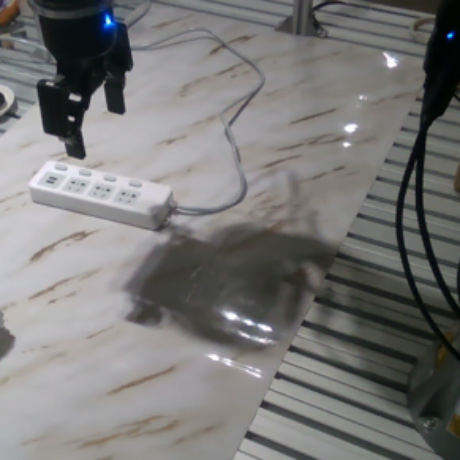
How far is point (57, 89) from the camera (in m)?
0.730
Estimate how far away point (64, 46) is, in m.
0.724
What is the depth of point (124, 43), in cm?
81.3
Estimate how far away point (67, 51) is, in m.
0.727
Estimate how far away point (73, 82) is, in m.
0.751
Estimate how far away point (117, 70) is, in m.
0.810
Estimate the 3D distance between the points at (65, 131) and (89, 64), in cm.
7.6
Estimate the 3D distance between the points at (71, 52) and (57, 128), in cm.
8.0
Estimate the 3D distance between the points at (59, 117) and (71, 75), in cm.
4.5
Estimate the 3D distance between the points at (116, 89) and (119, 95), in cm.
0.8
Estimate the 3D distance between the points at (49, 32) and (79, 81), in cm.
5.9
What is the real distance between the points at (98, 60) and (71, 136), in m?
0.085
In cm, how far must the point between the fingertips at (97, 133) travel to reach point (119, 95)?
5.1
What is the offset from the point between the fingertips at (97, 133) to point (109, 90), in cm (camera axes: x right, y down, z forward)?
1.4, -5.1, 0.4
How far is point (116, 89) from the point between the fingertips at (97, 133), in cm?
5.6
